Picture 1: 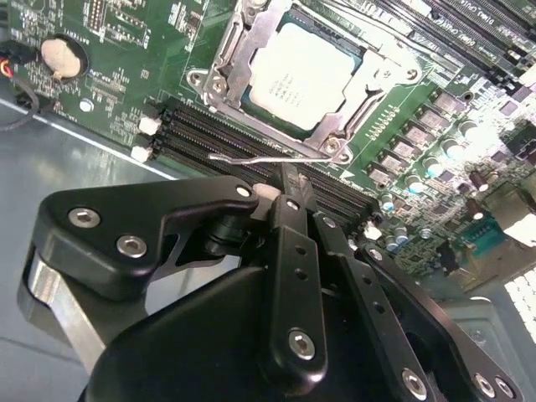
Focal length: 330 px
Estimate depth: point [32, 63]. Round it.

Approximately 7 inches.

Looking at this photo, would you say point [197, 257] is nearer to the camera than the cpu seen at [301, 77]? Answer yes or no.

Yes.

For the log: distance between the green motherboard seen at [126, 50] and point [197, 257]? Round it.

Approximately 5 inches.

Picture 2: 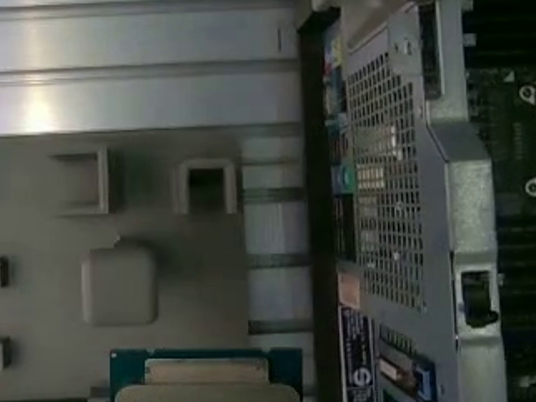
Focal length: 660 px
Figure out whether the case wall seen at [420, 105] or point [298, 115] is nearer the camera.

The case wall seen at [420, 105].

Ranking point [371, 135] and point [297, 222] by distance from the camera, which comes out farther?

Point [297, 222].

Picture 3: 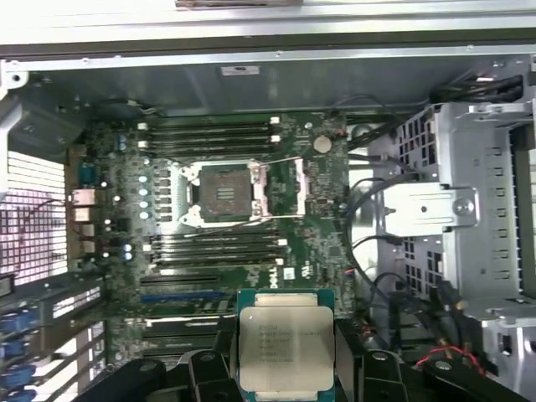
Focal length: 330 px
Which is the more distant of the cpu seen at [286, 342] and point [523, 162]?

Point [523, 162].

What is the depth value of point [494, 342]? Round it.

Approximately 10 inches.

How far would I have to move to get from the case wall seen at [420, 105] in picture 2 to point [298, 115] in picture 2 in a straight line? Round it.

Approximately 6 inches.

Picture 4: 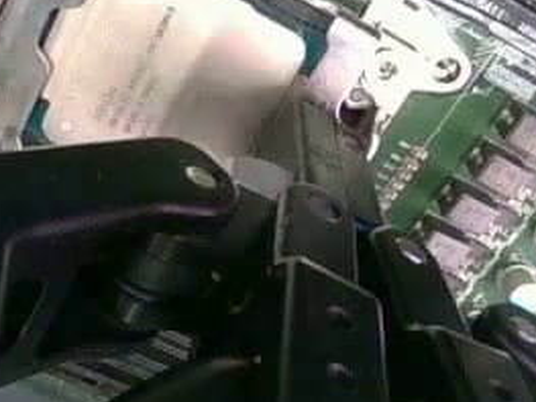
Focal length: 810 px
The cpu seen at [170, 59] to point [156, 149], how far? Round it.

Approximately 2 inches.

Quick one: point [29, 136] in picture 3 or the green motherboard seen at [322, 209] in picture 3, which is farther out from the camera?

The green motherboard seen at [322, 209] in picture 3.

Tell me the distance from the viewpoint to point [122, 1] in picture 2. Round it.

Approximately 15 inches.

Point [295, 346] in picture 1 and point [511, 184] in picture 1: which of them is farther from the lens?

Point [511, 184] in picture 1.

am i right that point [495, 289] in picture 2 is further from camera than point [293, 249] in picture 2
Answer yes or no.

No.

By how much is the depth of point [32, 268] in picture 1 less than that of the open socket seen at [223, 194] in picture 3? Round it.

12 inches.

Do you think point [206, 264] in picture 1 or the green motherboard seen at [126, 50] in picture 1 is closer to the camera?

Point [206, 264] in picture 1.

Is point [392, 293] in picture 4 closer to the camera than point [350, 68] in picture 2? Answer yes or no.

Yes.

